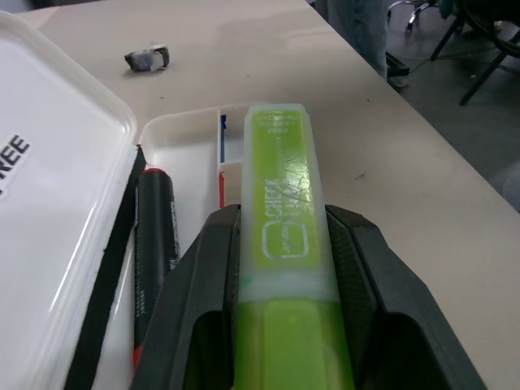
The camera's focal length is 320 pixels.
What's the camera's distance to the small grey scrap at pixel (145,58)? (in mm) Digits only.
291

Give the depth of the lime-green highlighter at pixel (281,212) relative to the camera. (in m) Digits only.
0.096

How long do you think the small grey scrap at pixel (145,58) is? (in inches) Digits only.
1.5

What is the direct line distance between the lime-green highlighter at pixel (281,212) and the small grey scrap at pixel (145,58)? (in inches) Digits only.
10.2

